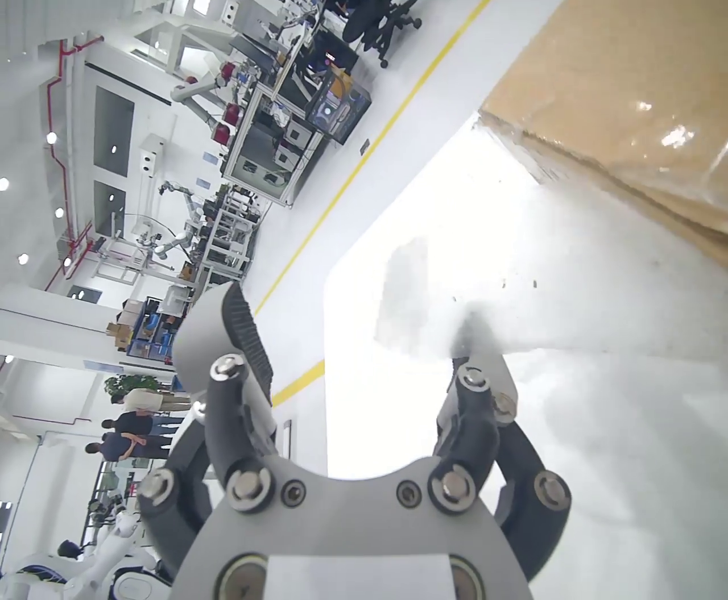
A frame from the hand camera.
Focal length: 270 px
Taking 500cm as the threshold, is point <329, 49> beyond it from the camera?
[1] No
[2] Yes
[1] No
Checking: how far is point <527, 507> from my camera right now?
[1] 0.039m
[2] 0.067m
[2] 0.067m
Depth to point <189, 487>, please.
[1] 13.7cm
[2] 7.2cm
[2] 7.2cm
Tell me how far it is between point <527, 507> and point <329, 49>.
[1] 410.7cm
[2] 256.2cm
[1] 410.7cm
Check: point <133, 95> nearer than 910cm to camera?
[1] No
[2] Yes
[2] Yes
